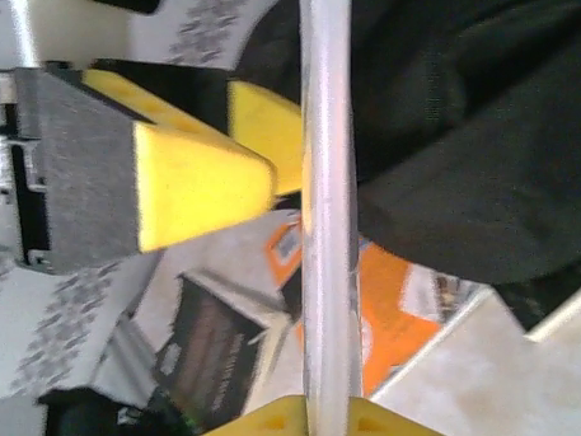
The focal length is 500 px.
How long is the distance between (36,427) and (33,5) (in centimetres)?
37.0

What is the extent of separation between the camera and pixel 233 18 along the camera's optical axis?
2.572 ft

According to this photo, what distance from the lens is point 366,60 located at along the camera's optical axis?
34.8cm

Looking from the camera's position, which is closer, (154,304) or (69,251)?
(69,251)

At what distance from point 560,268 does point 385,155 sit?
0.116 m

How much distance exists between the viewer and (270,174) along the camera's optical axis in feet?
0.464

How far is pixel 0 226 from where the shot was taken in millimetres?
164

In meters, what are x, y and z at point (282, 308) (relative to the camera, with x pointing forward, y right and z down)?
(0.475, -0.007, 0.086)

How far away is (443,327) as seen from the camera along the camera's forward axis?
328 mm

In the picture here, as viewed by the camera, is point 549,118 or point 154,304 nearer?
point 549,118

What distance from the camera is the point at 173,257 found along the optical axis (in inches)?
28.40

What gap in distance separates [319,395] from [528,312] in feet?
0.853

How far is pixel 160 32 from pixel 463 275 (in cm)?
60.3

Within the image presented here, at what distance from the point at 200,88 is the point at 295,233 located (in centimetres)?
28.4

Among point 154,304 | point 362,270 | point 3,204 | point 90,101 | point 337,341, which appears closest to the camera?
point 337,341

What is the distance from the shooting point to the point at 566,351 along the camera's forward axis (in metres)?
0.269

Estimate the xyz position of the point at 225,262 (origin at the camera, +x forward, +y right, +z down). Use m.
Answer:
(0.598, -0.076, 0.053)

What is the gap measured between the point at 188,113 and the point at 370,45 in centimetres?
17.5

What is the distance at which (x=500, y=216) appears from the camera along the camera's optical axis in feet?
0.835

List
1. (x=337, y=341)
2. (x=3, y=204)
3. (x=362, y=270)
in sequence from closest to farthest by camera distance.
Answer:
(x=337, y=341)
(x=3, y=204)
(x=362, y=270)

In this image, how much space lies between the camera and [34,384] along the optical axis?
0.746 meters

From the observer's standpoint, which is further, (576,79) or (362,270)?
(362,270)

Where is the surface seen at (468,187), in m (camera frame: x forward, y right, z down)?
(0.248, 0.090, -0.015)
